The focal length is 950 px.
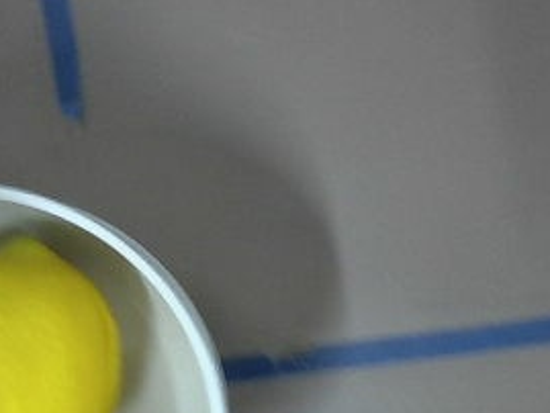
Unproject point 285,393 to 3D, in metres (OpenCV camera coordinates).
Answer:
(0.004, 0.072, 0.360)

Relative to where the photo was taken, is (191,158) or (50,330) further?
(191,158)

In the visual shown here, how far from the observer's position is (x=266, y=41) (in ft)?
1.127

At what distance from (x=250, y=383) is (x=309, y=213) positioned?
0.069m

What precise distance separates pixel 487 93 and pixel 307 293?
0.098m

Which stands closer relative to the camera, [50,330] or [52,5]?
[50,330]

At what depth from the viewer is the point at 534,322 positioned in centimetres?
34.9

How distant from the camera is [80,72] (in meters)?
0.350

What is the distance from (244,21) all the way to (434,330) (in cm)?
13.2

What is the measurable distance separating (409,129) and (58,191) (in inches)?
5.18

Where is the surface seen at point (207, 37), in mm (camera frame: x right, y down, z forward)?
(-24, -60, 345)

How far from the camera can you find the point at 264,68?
345mm

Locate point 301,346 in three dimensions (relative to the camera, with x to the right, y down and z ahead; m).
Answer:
(0.010, 0.053, 0.357)

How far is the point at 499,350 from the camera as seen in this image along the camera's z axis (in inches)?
13.85

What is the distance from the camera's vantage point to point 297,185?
1.147 ft

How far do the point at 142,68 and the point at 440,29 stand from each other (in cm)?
10.7

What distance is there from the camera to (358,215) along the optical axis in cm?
34.9

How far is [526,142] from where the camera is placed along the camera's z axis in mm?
341

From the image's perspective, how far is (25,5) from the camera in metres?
0.348

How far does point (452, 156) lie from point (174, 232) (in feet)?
0.347

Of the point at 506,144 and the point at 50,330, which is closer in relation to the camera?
the point at 50,330
